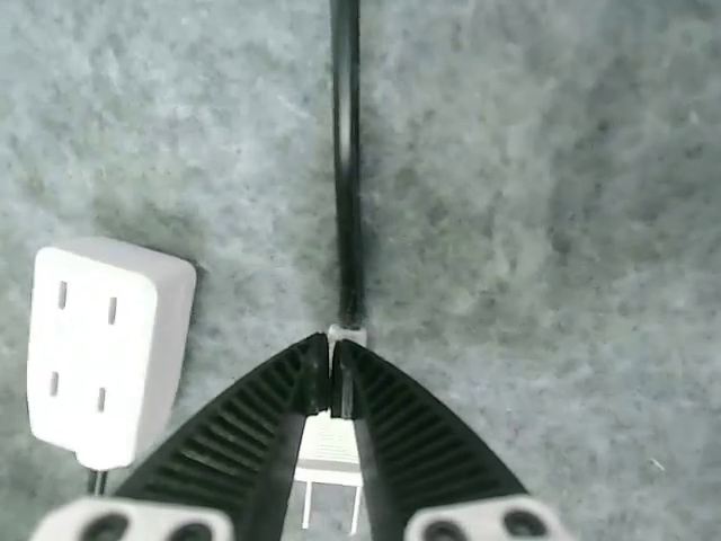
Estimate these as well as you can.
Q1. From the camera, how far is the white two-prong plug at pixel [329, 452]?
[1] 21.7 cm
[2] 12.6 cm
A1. [2]

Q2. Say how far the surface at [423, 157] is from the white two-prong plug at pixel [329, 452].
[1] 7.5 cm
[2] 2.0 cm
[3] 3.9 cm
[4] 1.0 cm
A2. [1]

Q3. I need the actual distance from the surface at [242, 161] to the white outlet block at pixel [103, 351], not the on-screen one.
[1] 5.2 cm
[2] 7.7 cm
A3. [1]

